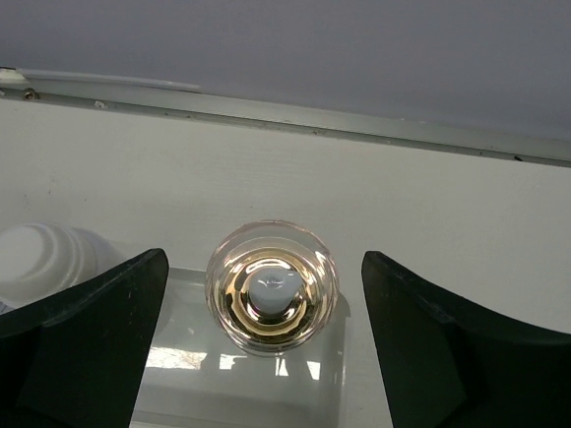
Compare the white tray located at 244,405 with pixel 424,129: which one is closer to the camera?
The white tray located at 244,405.
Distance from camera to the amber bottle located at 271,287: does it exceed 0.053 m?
Yes.
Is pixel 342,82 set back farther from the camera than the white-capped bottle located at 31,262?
Yes.
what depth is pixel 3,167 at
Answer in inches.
12.0 in, roughly.
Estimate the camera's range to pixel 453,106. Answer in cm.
Around 34.2 cm.
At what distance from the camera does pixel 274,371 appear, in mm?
The camera is 258 mm from pixel 274,371.
